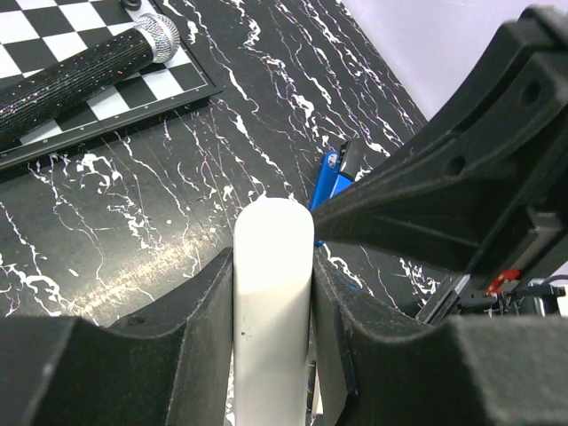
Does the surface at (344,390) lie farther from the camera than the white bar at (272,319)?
No
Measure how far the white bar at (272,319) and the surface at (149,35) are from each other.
~36.2 centimetres
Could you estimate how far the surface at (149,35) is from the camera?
~36.8 centimetres
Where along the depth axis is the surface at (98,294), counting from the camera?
~32.2 centimetres
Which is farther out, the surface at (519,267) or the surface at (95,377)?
The surface at (519,267)
